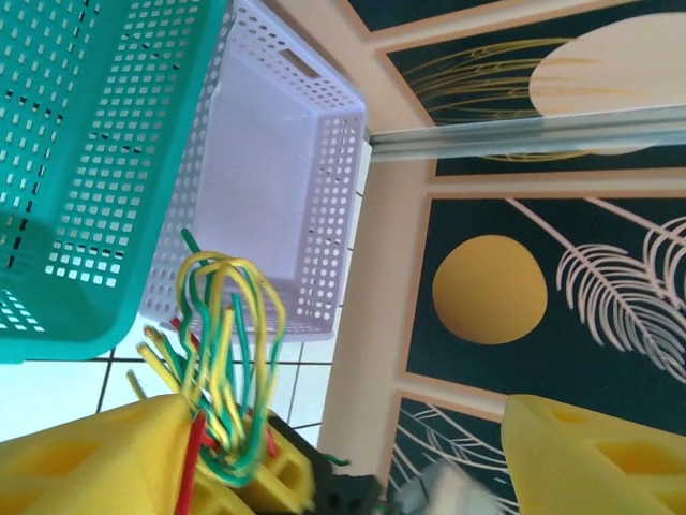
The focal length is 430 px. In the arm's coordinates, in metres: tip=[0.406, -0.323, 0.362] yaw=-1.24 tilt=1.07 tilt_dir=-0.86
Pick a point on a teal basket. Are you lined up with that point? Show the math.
Teal basket: pixel (101, 75)
Where the gripper would land if lowered straight down: left of the image
Gap right in the image ≈ 0.142 m
Gap up in the image ≈ 0.158 m
Image right, in the arm's axes = (cos(yaw), sin(yaw)) = (cos(-1.24), sin(-1.24)) = (0.325, -0.946)
Image up, in the arm's axes = (-sin(yaw), cos(yaw)) = (0.946, 0.325)
Move = gap right × image right + gap up × image up = 0.142 × (0.325, -0.946) + 0.158 × (0.946, 0.325) = (0.196, -0.083) m
New position = tip + move = (0.406, -0.323) + (0.196, -0.083) = (0.602, -0.406) m
Length of the move = √(0.196² + (-0.083)²) = 0.213 m
Lined up (within 0.02 m)? 0.213 ≥ 0.02, so no
